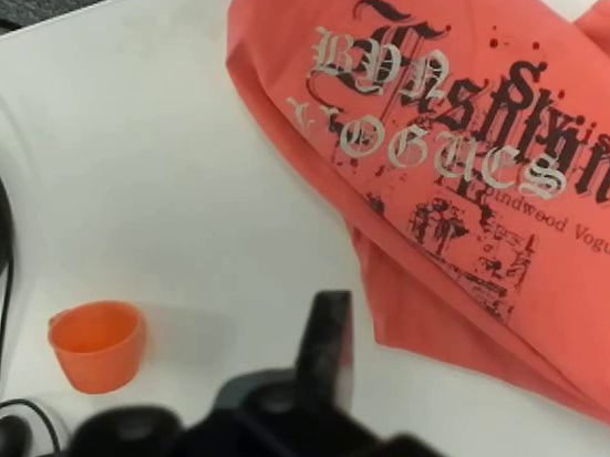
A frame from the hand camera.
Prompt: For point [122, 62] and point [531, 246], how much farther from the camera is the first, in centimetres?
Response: 8.3 cm

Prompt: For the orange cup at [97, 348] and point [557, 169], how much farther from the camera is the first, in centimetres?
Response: 13.1 cm

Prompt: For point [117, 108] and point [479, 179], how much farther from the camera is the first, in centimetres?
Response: 9.6 cm

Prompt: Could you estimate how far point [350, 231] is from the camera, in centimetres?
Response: 49.4 cm

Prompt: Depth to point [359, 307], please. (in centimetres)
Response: 54.9 cm

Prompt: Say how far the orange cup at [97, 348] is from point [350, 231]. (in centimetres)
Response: 19.4 cm

